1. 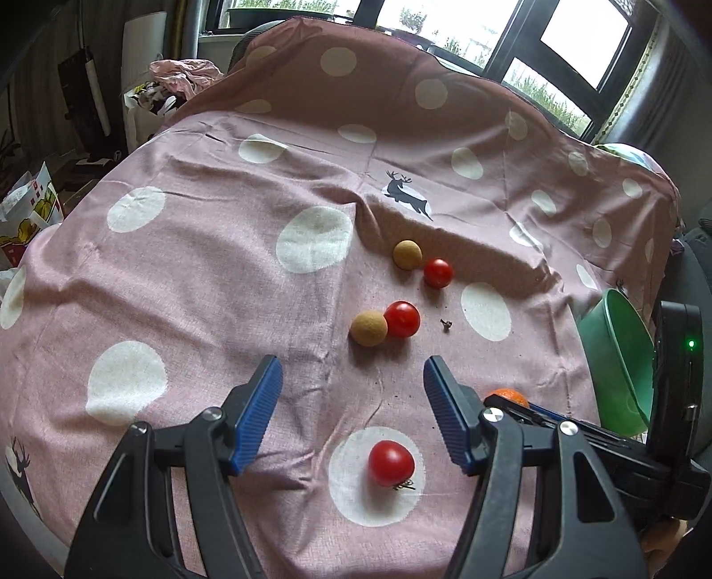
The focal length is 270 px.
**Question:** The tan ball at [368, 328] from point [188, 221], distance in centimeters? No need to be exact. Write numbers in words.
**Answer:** Nineteen centimetres

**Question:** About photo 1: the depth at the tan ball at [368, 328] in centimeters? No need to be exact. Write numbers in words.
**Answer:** Nineteen centimetres

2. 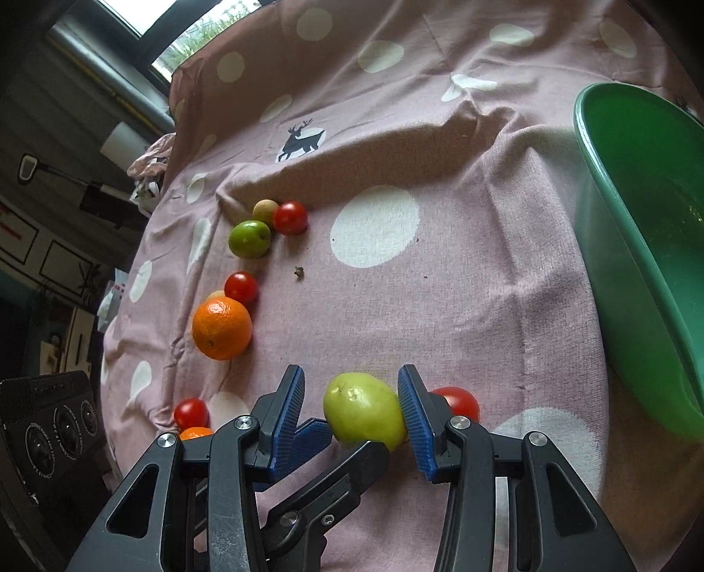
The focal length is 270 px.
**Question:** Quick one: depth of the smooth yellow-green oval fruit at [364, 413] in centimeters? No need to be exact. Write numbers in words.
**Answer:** Eleven centimetres

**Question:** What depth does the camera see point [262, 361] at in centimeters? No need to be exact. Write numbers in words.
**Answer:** Eighteen centimetres

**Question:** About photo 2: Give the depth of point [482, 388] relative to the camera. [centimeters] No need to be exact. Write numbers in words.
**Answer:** Eleven centimetres

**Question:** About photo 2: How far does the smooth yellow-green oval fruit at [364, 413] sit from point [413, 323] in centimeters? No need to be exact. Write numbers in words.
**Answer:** Six centimetres

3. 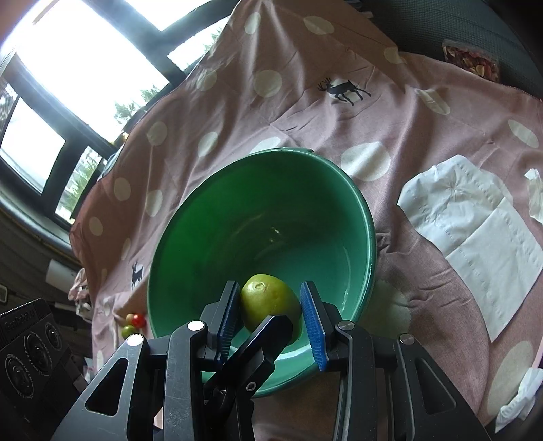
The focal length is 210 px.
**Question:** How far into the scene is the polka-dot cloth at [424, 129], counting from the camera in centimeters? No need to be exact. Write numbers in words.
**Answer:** Nineteen centimetres

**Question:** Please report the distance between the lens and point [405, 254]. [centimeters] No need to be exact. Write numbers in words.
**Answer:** Fifteen centimetres

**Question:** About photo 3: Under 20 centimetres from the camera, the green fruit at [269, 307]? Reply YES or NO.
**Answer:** YES

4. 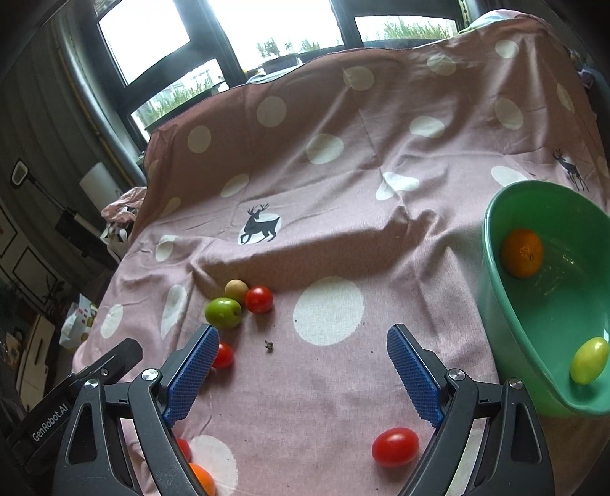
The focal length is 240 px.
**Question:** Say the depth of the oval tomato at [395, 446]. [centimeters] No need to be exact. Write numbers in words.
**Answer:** Ten centimetres

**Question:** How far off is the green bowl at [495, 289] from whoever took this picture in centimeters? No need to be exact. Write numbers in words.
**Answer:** Nine centimetres

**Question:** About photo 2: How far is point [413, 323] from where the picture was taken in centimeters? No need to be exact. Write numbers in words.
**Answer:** Fifteen centimetres

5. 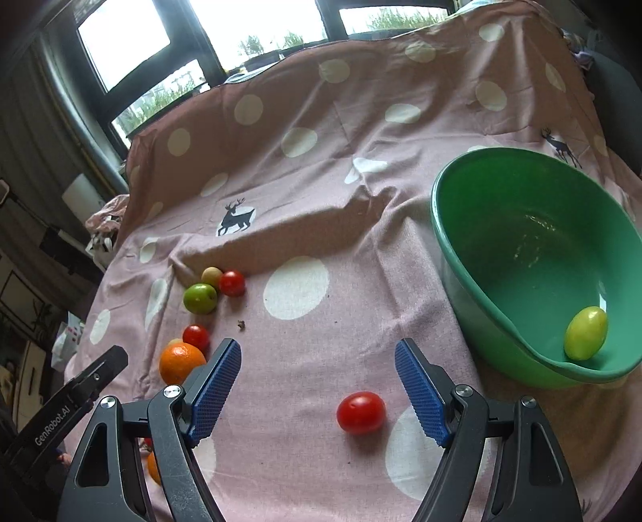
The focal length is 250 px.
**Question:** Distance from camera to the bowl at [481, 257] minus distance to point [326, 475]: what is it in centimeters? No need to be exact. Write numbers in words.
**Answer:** Six centimetres

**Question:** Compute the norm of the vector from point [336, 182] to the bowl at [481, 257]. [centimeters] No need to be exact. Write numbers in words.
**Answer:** Twenty-one centimetres

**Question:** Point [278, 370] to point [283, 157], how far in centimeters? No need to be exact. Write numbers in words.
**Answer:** Thirty-five centimetres

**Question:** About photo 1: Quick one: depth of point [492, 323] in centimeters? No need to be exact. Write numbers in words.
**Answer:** Twenty-five centimetres

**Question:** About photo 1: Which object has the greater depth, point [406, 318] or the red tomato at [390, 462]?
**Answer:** Point [406, 318]

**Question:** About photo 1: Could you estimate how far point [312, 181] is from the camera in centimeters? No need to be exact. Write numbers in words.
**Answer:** Twenty-eight centimetres

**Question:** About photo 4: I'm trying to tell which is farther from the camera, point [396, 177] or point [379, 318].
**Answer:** Point [396, 177]

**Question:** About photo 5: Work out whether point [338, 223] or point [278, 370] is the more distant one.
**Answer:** Point [338, 223]

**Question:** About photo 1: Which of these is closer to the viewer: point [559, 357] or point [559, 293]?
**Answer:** Point [559, 357]

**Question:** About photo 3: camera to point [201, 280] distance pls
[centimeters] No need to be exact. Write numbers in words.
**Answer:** Twenty-three centimetres

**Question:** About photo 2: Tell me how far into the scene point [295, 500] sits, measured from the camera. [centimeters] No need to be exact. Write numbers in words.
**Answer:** Seven centimetres

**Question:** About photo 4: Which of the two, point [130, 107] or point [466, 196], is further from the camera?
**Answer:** Point [130, 107]

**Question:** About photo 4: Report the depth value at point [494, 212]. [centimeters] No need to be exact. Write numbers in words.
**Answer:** Thirteen centimetres

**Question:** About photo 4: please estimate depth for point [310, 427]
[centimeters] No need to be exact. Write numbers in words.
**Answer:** Fifteen centimetres

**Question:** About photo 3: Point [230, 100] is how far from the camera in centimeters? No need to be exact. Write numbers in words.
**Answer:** Forty-two centimetres

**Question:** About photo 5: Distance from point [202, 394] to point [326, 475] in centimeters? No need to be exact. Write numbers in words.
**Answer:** Eleven centimetres

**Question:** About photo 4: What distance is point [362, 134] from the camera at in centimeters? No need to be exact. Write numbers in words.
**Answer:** Thirty-six centimetres

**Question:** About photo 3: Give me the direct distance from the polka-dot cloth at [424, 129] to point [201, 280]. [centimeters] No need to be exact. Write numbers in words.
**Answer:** Thirty-four centimetres

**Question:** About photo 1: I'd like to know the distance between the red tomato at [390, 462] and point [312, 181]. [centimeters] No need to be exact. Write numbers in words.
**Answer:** Twenty-seven centimetres

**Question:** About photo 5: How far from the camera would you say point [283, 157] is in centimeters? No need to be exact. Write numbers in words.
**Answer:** Forty centimetres

